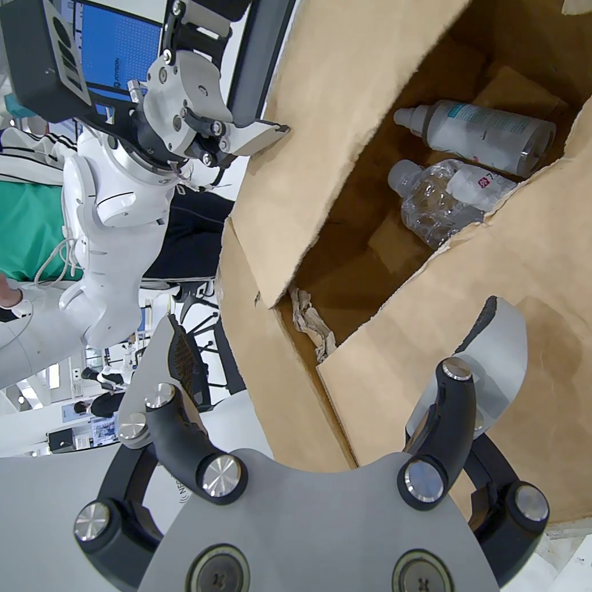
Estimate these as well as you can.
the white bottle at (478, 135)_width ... 4.0 centimeters.
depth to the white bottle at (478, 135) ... 20.2 centimeters.
